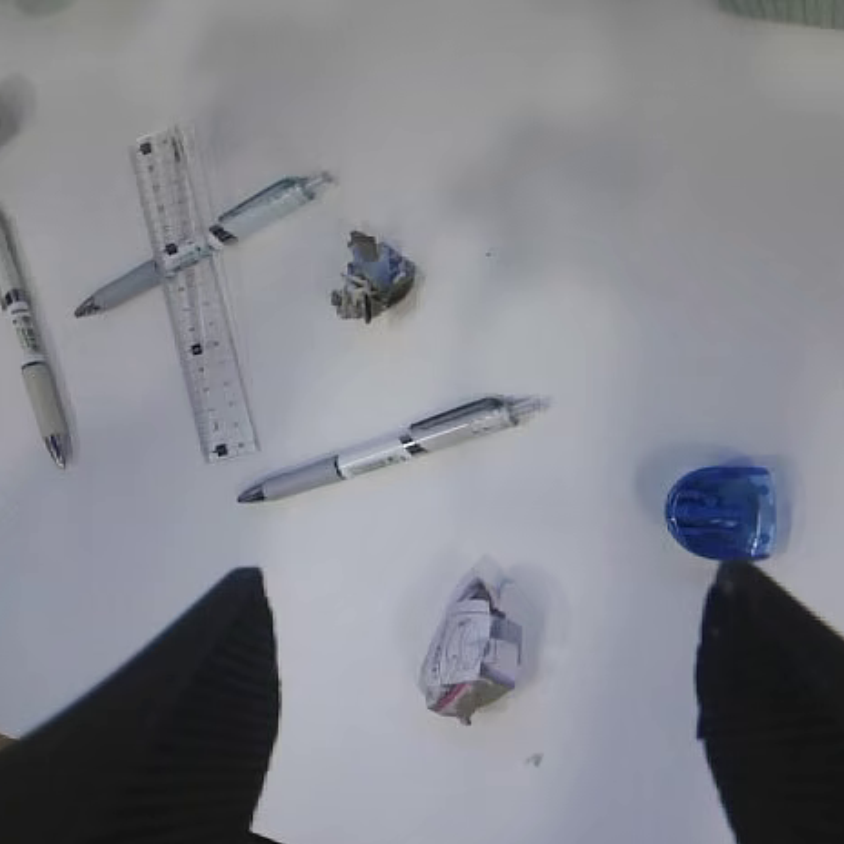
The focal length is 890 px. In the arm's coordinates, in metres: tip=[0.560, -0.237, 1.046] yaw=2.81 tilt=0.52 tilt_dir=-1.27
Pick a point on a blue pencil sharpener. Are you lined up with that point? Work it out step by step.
Blue pencil sharpener: at (726, 510)
Spot straight below the gripper: (668, 452)
Gap right in the image ≈ 0.024 m
Gap up in the image ≈ -0.019 m
Image right, in the arm's axes = (cos(yaw), sin(yaw)) = (cos(2.81), sin(2.81)) = (-0.946, 0.326)
Image up, in the arm's axes = (-sin(yaw), cos(yaw)) = (-0.326, -0.946)
Move = gap right * image right + gap up * image up = 0.024 * (-0.946, 0.326) + (-0.019) * (-0.326, -0.946) = (-0.017, 0.026) m
Goal = tip + move = (0.560, -0.237) + (-0.017, 0.026) = (0.543, -0.211) m
Distance to move = sqrt((-0.017)^2 + 0.026^2) = 0.031 m
Lined up (within 0.02 m)? 0.031 >= 0.02, so no
